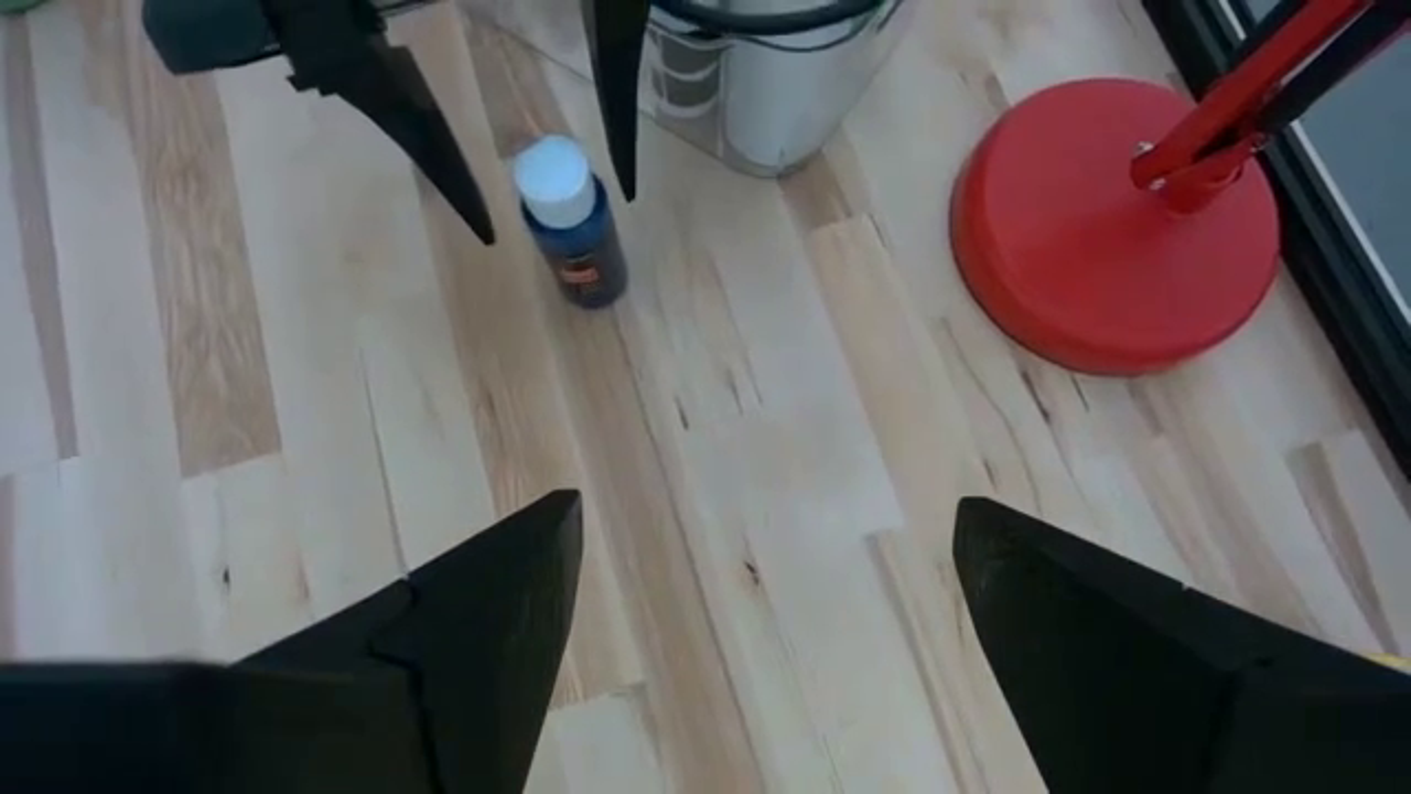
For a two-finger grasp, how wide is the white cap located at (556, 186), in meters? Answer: About 0.026 m.
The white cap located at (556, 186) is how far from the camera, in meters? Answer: About 0.252 m.
